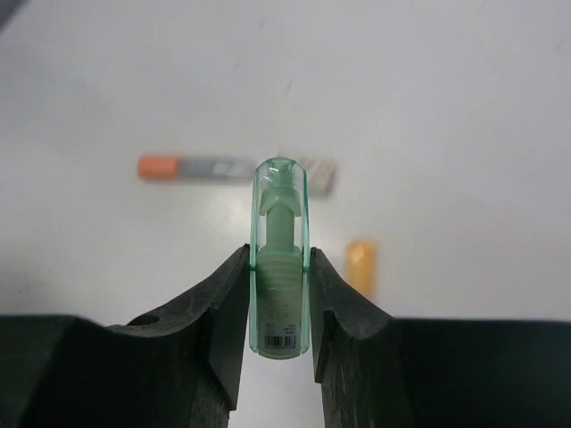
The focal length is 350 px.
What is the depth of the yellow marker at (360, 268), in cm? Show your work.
Physical span ~ 2.8 cm
Endpoints: (345, 268), (375, 269)
Span in the image = sqrt((375 - 345)**2 + (269 - 268)**2) = 30 px
Distance from the camera = focal length * physical span / span in the image = 350 * 2.8 / 30 = 32.7 cm
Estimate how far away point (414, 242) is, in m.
0.315
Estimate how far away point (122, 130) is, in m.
0.381
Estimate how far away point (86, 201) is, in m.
0.364
